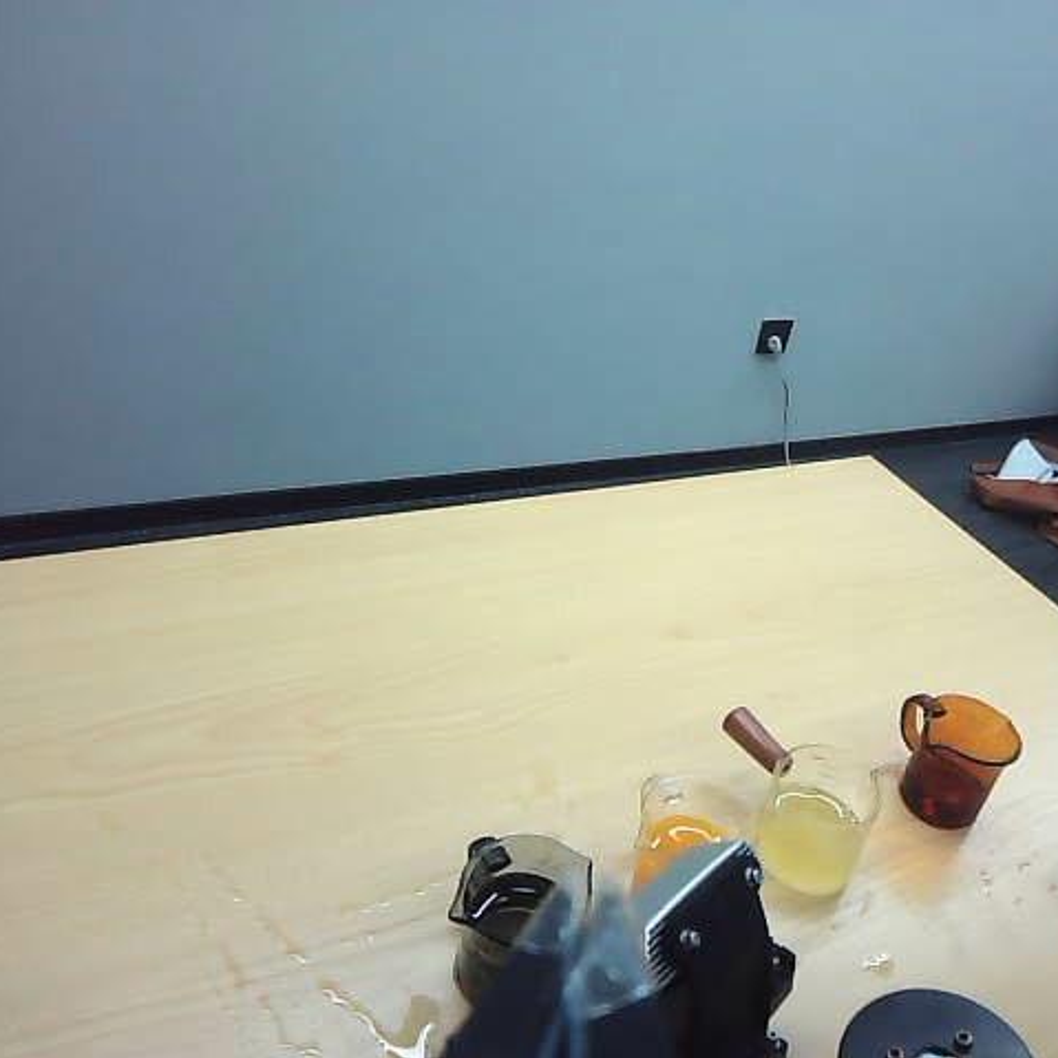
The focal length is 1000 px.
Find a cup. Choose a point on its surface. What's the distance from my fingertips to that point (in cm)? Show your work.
Where the fingertips would meet: at (579, 934), depth ~ 9.5 cm
Cup: at (959, 738), depth ~ 61.3 cm
Forward = object depth - fingertip depth = 61.3 - 9.5 = 51.8 cm
Right of the fingertips ~ 18.2 cm
Down from the fingertips ~ 8.8 cm
Straight-line distance = sqrt(forward**2 + right**2 + down**2) = sqrt(51.8**2 + 18.2**2 + 8.8**2) = 55.6 cm
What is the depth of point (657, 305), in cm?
218.2
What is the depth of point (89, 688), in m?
0.573
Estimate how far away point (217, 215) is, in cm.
164.6
